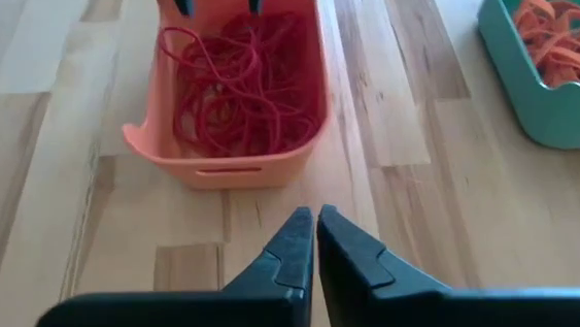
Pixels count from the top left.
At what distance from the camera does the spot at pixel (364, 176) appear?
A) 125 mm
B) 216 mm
B
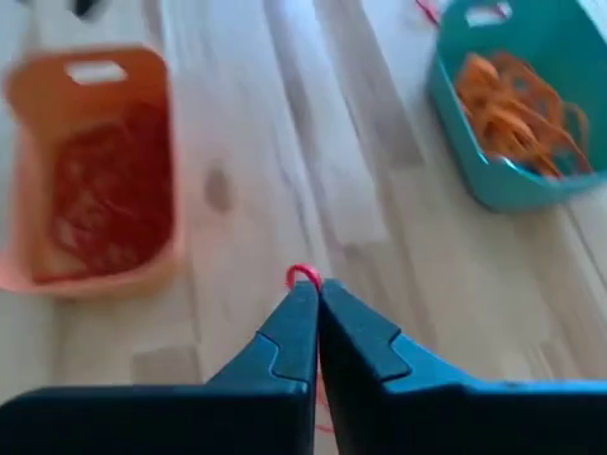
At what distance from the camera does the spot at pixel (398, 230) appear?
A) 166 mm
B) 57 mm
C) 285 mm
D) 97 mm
C
